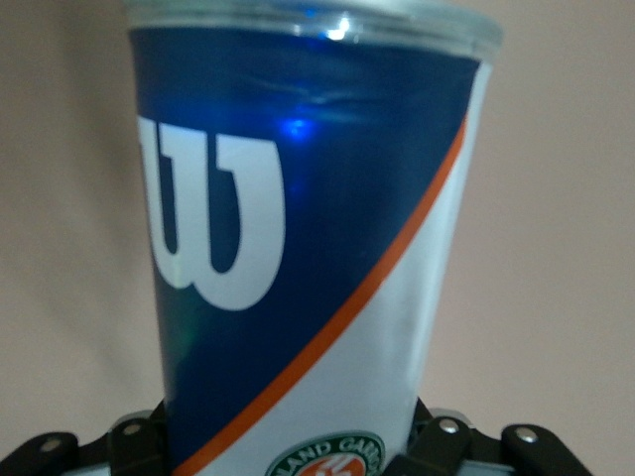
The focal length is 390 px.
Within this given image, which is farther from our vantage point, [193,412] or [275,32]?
[193,412]

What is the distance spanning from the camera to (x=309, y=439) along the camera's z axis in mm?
89

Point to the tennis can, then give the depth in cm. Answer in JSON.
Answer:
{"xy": [298, 228], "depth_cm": 7.5}

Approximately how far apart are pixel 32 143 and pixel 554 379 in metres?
0.312

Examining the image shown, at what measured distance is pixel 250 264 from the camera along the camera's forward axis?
7.7cm

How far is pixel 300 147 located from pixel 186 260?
34 millimetres

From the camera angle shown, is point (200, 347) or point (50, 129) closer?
point (200, 347)

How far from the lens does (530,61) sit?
18.0 cm

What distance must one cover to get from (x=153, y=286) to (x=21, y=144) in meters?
0.087

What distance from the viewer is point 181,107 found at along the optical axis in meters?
0.073

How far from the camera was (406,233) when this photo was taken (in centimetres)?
8.4

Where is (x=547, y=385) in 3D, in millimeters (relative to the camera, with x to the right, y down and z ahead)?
(142, 91, 238)

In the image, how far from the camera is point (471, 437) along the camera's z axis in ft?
0.357

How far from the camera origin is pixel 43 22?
15.8 cm

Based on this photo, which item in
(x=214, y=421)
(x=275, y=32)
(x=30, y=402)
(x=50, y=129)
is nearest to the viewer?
(x=275, y=32)

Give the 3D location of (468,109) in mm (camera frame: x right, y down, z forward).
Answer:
(42, -36, 107)

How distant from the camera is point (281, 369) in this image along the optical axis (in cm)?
8.3

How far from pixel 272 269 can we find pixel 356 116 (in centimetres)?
3.4
